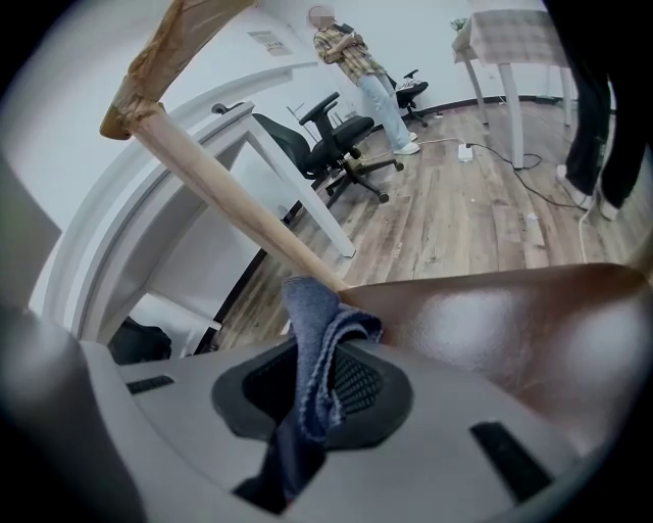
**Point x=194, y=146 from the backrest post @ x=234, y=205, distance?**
My estimate is 0.049 m.

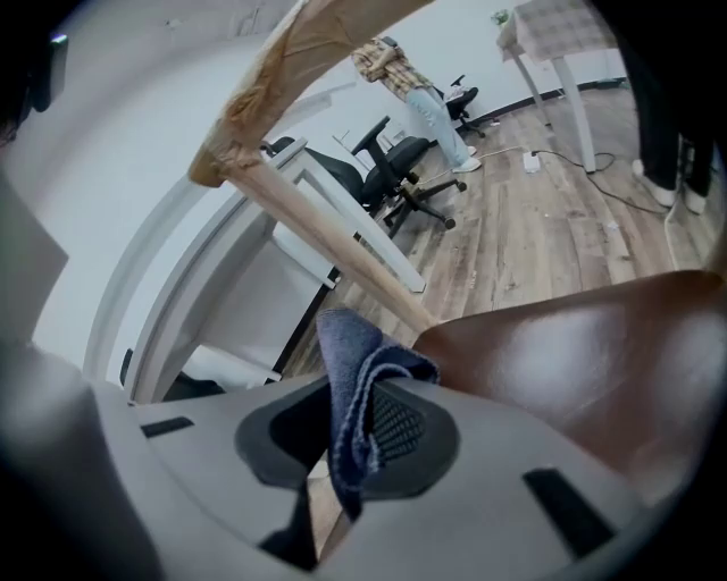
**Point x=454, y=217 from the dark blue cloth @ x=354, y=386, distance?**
My estimate is 1.078 m.

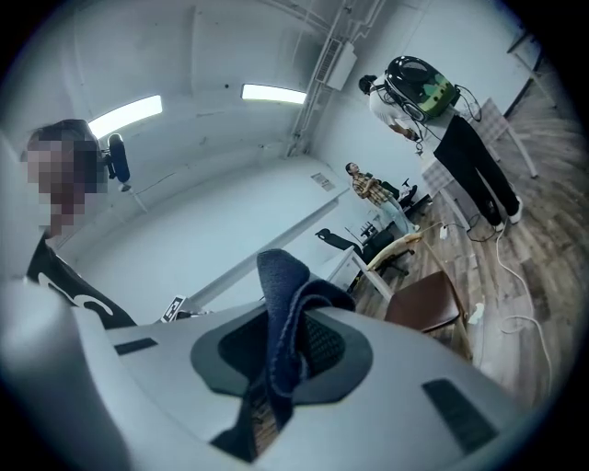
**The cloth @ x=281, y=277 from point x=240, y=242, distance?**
My estimate is 1.863 m.

